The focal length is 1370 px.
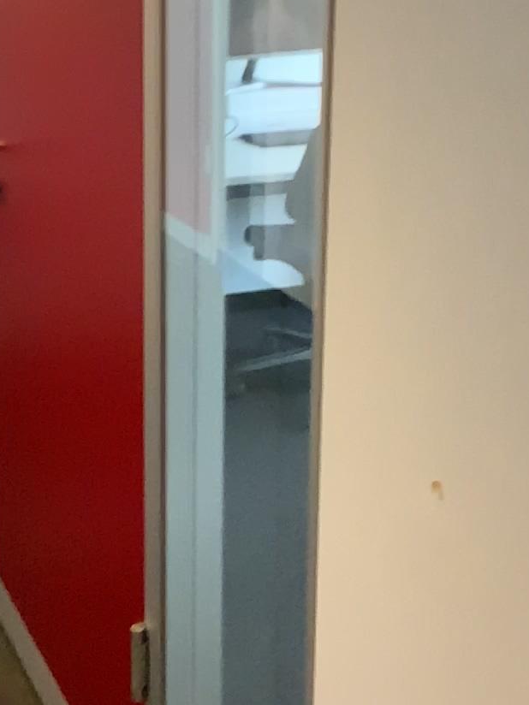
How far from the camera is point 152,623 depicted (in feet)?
6.81

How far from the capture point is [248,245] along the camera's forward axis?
199 cm

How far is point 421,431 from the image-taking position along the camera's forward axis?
1.29m

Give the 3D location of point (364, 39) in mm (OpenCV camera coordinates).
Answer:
(96, -297, 1290)

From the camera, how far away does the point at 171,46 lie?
69.9 inches

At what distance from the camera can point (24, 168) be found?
246 cm

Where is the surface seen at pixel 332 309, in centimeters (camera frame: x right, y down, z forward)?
(7, -4, 142)

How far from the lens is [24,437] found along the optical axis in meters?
2.71

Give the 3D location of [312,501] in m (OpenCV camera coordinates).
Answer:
(0.05, 0.16, 1.51)

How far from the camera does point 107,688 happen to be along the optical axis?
7.83 ft

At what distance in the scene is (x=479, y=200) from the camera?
1139 millimetres

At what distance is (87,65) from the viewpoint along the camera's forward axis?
2064 mm
